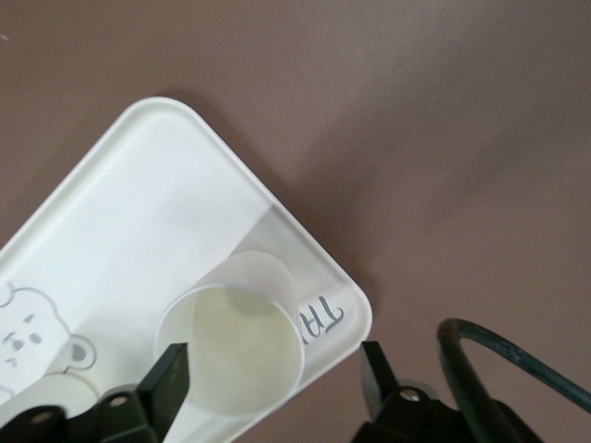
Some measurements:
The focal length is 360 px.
Query: gripper has to go left to reach the white cup at 236,320? Reply YES or NO.
Result: YES
Query: remaining gripper advance to the white cup at 236,320 in centimeters?
Result: About 8.9 centimeters
